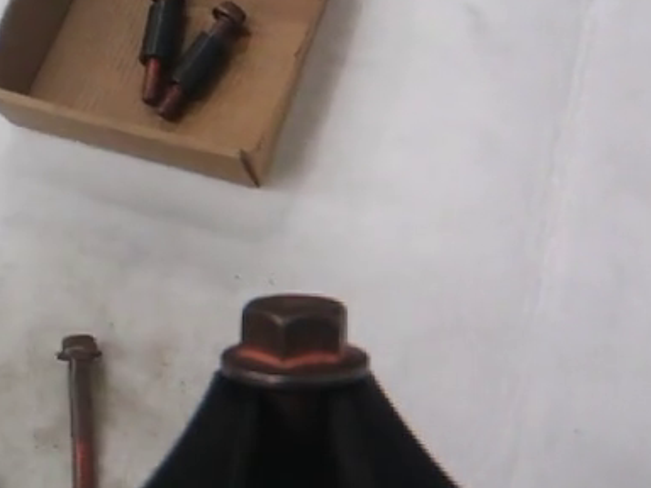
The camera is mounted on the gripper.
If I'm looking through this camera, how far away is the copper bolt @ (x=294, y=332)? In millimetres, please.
approx. 112 millimetres
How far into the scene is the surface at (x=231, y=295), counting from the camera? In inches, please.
approx. 16.2 inches
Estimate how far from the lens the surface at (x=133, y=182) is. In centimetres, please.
approx. 43.8 centimetres
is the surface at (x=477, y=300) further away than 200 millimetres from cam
yes
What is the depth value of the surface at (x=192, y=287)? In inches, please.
approx. 16.3 inches
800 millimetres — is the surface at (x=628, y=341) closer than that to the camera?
yes
